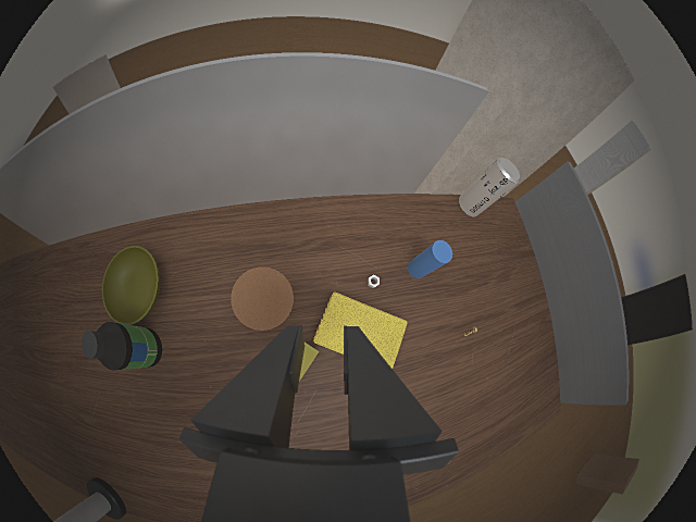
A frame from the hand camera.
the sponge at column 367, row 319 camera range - 30.3 centimeters
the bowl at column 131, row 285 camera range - 27.6 centimeters
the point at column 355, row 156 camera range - 71.6 centimeters
